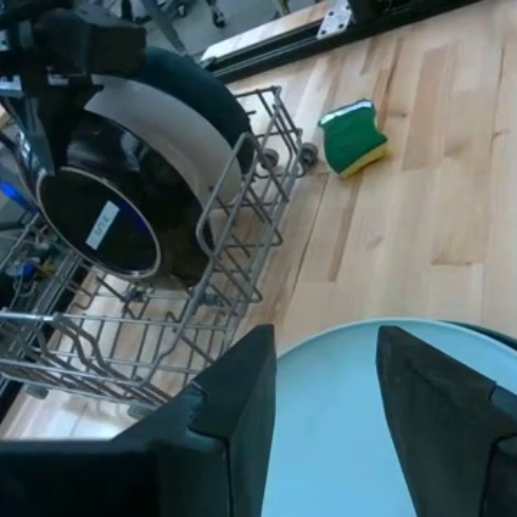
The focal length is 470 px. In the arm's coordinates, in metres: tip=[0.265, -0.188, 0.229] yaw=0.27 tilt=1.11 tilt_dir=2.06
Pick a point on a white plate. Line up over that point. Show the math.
White plate: pixel (174, 131)
Where the gripper would land: below the picture
Offset right in the picture ≈ -0.156 m
Offset up in the picture ≈ 0.305 m
Picture right, in the arm's axes = (cos(yaw), sin(yaw)) = (cos(0.27), sin(0.27)) = (0.964, 0.267)
Picture up, in the arm's axes = (-sin(yaw), cos(yaw)) = (-0.267, 0.964)
Move = offset right × picture right + offset up × picture up = -0.156 × (0.964, 0.267) + 0.305 × (-0.267, 0.964) = (-0.232, 0.252) m
Goal = tip + move = (0.265, -0.188) + (-0.232, 0.252) = (0.033, 0.064) m
Length of the move = √((-0.232)² + 0.252²) = 0.343 m
Lined up before moving (within 0.02 m)? 0.343 ≥ 0.02, so no
